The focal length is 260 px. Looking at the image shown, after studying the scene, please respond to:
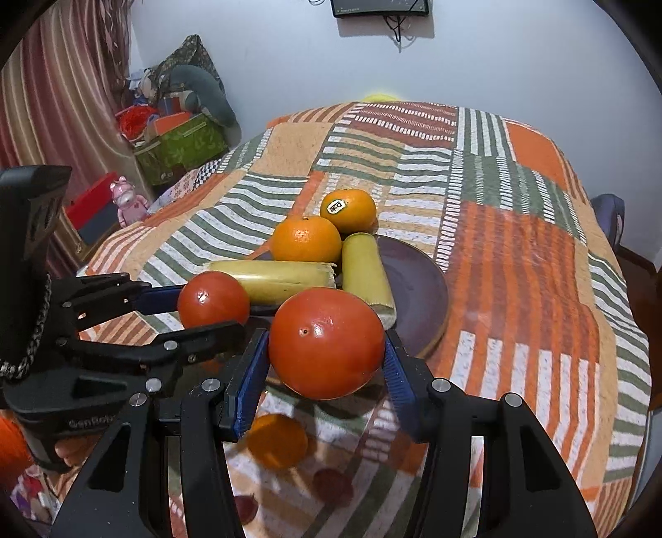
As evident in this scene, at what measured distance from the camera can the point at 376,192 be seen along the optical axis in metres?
0.322

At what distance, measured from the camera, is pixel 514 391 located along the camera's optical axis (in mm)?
126

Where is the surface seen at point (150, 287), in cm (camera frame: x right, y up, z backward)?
(-11.9, -0.9, -14.7)

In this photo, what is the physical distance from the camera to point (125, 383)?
0.071 meters

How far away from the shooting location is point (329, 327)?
9.4 cm

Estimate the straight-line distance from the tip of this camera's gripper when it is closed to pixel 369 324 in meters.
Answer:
0.039

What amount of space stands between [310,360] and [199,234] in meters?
0.293

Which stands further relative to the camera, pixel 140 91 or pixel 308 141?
pixel 140 91

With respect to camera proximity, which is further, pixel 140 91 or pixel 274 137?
pixel 140 91

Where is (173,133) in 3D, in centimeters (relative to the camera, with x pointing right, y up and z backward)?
(-80.8, 75.9, -105.0)

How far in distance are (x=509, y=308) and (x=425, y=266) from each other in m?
0.086

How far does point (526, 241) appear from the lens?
8.61 inches

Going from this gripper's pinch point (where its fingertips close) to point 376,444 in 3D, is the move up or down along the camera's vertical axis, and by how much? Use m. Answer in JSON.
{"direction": "down", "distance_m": 0.068}

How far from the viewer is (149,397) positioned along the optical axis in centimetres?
6.2

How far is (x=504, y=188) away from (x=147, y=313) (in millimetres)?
393

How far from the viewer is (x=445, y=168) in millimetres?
303

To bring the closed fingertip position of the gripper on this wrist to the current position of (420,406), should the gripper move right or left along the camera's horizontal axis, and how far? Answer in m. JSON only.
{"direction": "right", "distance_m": 0.028}

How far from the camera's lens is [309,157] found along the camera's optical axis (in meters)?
0.374

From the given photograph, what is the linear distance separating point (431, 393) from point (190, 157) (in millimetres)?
1534

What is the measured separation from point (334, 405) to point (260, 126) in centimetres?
153.2

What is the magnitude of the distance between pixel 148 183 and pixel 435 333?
5.844 feet

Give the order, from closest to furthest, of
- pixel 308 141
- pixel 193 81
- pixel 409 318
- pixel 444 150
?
pixel 409 318 → pixel 444 150 → pixel 308 141 → pixel 193 81

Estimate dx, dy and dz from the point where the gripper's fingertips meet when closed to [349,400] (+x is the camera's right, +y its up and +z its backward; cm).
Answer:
(1.6, -4.8, -2.8)

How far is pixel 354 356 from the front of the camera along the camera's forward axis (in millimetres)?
91

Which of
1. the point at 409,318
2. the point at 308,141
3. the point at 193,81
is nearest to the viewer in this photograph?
the point at 409,318

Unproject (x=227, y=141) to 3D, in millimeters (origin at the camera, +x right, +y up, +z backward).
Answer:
(-624, 867, -1423)

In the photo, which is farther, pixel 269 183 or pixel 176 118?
pixel 176 118
